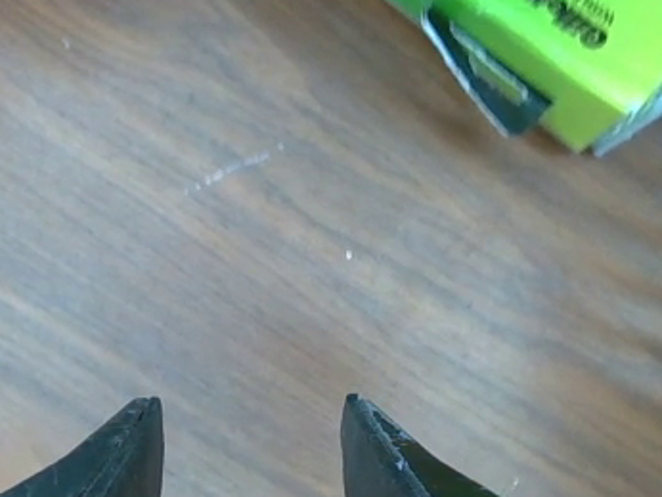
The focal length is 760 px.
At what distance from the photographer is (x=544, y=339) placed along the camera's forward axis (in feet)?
1.01

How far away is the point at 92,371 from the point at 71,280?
1.56 inches

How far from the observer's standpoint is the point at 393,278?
30.8cm

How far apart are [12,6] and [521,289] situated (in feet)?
0.80

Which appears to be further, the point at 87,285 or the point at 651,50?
the point at 87,285

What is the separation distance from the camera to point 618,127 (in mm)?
267

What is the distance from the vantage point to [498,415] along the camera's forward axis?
11.96 inches

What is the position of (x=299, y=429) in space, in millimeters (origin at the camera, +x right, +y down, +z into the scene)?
(-13, 74, 303)

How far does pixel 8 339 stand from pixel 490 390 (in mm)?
201

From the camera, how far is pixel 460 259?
0.31 m

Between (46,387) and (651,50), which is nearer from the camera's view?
(651,50)

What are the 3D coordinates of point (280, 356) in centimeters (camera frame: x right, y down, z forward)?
(-2.1, 4.4, 30.5)

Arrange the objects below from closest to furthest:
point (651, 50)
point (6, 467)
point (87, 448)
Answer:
point (87, 448)
point (651, 50)
point (6, 467)

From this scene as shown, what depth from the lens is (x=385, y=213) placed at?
31.1 centimetres

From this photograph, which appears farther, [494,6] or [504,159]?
[504,159]

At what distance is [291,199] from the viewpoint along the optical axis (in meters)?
0.31

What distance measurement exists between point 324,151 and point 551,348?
12.0 centimetres

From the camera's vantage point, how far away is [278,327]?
30.6cm

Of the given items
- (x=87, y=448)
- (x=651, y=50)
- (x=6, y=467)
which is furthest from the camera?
(x=6, y=467)

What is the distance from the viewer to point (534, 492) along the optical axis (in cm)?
30.1

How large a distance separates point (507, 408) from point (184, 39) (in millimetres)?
200

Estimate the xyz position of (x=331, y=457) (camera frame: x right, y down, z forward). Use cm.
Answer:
(0.0, 8.5, 30.2)

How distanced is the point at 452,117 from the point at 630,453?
15.1 cm
